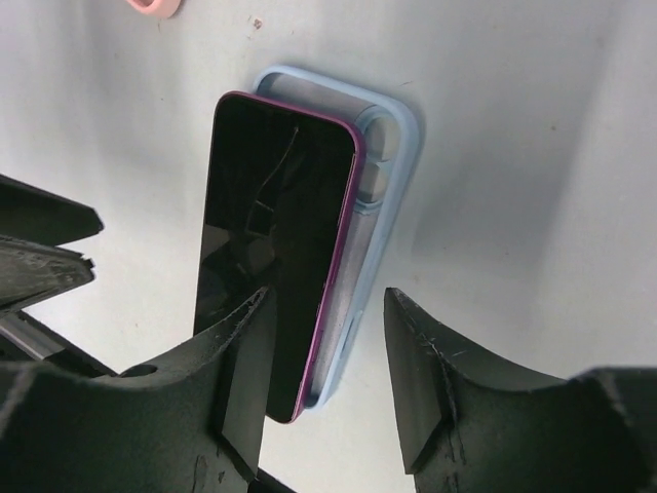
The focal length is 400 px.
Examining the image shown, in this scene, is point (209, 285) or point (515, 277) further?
point (209, 285)

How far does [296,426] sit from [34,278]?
5.73 inches

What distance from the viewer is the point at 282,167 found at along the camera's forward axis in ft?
0.538

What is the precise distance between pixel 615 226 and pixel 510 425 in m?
0.099

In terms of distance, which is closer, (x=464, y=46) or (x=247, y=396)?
(x=247, y=396)

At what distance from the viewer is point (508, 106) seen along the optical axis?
0.128 meters

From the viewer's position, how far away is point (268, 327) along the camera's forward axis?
0.428 feet

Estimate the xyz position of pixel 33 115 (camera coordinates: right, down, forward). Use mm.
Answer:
(-217, -97, 287)

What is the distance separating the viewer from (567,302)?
0.133m

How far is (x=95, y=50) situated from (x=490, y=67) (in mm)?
223

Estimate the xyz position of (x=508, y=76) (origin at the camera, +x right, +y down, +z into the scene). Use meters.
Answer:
(0.056, -0.055, 0.126)

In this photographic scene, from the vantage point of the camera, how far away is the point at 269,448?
0.785 feet

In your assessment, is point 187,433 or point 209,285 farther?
point 209,285

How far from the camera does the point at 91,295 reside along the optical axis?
0.309 m

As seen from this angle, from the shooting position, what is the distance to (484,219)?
0.462ft

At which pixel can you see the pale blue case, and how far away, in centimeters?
[388, 175], 15.5 centimeters

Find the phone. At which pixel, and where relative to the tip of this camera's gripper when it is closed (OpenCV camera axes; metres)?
(272, 257), offset (-0.026, -0.013, 0.030)

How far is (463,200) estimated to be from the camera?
143 millimetres

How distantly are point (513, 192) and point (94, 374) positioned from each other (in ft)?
1.212
